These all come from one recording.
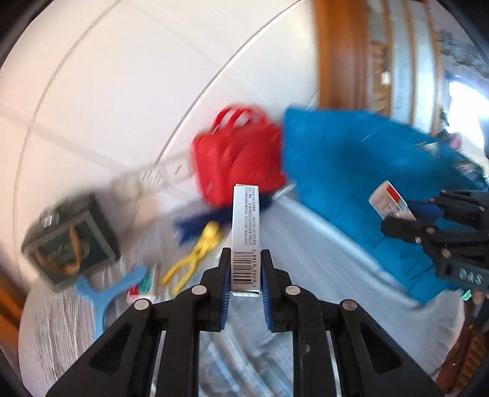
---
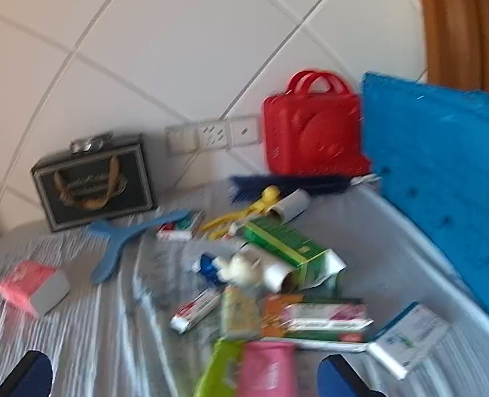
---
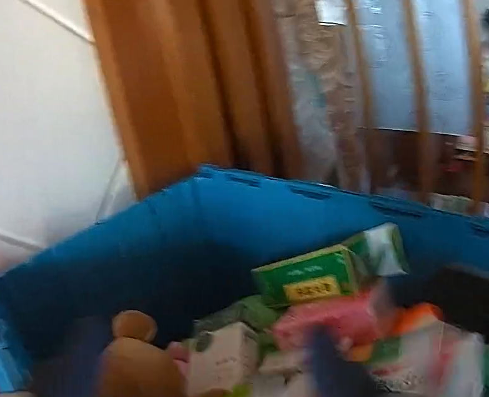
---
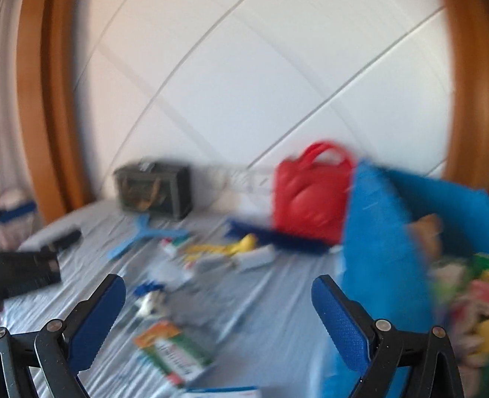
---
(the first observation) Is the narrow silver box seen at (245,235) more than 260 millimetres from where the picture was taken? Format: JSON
{"value": false}
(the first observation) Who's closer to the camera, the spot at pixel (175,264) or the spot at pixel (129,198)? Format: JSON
{"value": "spot at pixel (175,264)"}
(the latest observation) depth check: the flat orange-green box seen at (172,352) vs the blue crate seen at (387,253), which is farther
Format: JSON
{"value": "flat orange-green box"}
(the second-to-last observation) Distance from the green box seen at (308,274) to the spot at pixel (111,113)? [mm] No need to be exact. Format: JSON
{"value_mm": 537}
